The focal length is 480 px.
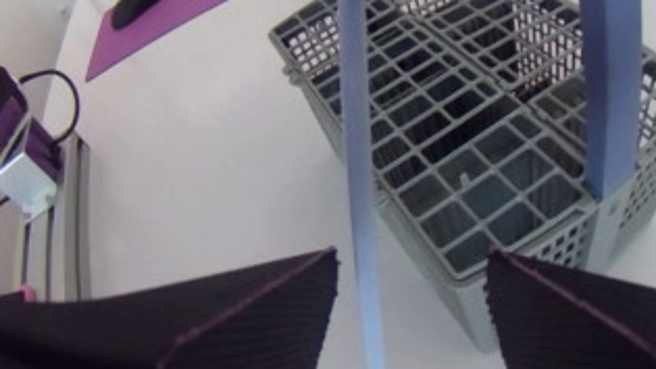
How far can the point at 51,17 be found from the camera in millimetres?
2358

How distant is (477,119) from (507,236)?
0.06 meters

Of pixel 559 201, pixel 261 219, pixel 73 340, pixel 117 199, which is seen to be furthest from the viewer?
pixel 117 199

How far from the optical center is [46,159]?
1.456ft

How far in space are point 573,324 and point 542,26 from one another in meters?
0.20

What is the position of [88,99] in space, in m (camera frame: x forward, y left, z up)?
(0.616, 0.351, 0.111)

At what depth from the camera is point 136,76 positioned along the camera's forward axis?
1.955ft

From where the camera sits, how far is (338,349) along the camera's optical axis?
0.29 metres

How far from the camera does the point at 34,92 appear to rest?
1.68 m

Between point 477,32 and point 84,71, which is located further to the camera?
point 84,71

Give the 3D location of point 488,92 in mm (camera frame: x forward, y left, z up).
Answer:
(209, -74, 43)

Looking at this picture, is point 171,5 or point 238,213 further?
point 171,5

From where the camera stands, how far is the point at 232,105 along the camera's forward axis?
47.4 centimetres

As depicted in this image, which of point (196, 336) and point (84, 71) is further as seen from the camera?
point (84, 71)

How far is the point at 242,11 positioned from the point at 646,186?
0.53 metres

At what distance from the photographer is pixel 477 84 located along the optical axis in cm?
20.8

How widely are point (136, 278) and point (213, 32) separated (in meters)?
0.34

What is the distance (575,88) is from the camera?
193mm

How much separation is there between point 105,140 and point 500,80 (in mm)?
480

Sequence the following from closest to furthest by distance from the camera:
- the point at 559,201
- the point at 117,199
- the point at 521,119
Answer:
the point at 559,201, the point at 521,119, the point at 117,199

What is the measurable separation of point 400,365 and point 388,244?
85 mm

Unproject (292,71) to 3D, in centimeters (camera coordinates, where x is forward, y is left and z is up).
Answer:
(26.6, 2.1, 6.4)

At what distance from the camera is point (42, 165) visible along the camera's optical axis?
0.43 metres
